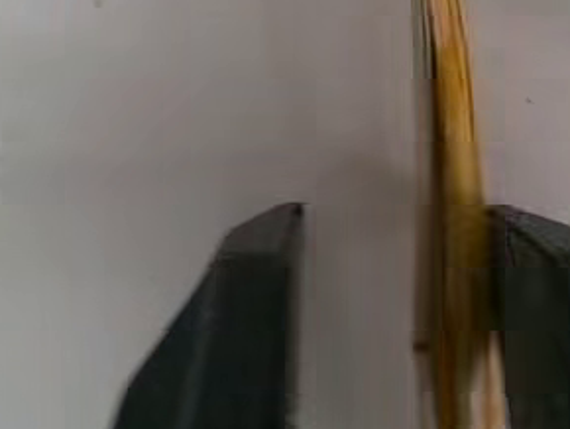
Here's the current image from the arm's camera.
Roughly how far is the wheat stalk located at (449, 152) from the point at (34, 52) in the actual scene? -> 5.9cm.
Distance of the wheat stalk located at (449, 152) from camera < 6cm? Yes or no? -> No.
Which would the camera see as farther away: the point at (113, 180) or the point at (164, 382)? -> The point at (113, 180).
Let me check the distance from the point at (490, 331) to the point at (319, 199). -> 2.9cm.
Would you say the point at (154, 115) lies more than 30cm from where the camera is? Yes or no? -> No.
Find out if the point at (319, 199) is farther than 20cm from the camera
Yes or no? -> No.
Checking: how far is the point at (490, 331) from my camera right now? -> 10.4cm.
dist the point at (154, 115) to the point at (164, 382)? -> 4.7cm.
